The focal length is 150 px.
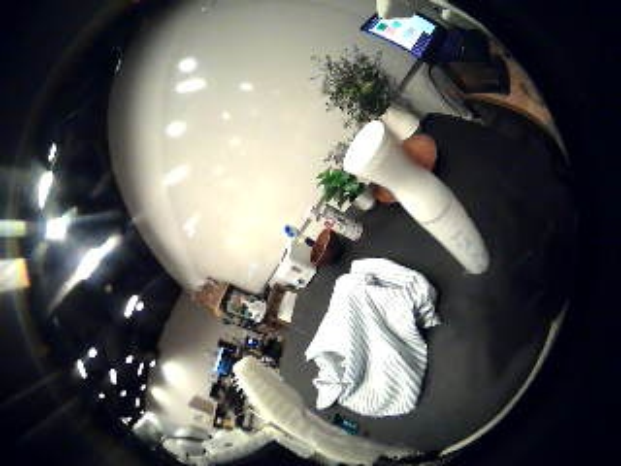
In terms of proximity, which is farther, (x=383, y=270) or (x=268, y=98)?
(x=268, y=98)

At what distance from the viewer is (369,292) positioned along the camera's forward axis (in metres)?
0.263

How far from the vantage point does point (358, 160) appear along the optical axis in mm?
106

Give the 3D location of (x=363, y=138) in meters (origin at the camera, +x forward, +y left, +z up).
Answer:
(0.108, -0.047, 0.078)

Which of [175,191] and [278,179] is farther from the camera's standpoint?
[175,191]

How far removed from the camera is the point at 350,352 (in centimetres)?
24.8

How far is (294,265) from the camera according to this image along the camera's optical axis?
77.2 centimetres

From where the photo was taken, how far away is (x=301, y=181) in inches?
32.43

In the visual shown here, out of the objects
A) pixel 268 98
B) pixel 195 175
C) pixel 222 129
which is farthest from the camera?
pixel 195 175

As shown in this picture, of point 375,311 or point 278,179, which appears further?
point 278,179

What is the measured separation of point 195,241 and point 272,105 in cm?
175.6

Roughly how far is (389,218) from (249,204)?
0.911m

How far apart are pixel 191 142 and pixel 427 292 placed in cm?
132.0

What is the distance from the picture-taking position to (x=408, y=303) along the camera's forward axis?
0.183 m

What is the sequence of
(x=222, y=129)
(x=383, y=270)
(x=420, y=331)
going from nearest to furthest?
1. (x=420, y=331)
2. (x=383, y=270)
3. (x=222, y=129)

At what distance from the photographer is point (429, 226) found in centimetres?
13.1

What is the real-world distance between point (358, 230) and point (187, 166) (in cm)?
125.3

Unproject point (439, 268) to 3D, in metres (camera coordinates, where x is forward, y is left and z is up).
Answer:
(0.213, -0.248, -0.073)

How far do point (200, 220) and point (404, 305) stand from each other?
1.626 m

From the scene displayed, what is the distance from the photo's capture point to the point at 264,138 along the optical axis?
68.9cm

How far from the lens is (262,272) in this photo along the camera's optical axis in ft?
5.442

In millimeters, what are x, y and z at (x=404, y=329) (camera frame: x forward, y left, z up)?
(177, -152, -156)

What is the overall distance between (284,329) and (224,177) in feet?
5.097
